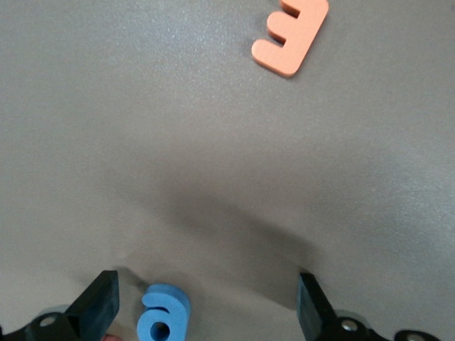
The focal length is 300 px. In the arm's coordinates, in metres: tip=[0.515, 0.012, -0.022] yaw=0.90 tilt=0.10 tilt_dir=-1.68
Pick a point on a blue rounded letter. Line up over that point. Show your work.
Blue rounded letter: pixel (162, 329)
Where the gripper would land: (207, 287)
Offset right in the image ≈ -0.021 m
Offset up in the image ≈ -0.015 m
Image right, in the arm's axes = (cos(yaw), sin(yaw)) = (cos(0.90), sin(0.90)) = (0.622, 0.783)
Image up, in the arm's axes = (-sin(yaw), cos(yaw)) = (-0.783, 0.622)
Move = offset right × image right + offset up × image up = -0.021 × (0.622, 0.783) + (-0.015) × (-0.783, 0.622) = (-0.001, -0.026) m
New position = tip + move = (0.515, 0.012) + (-0.001, -0.026) = (0.514, -0.014) m
Distance to move = √((-0.001)² + (-0.026)²) = 0.026 m
Lined up before moving (within 0.02 m)? 0.026 ≥ 0.02, so no
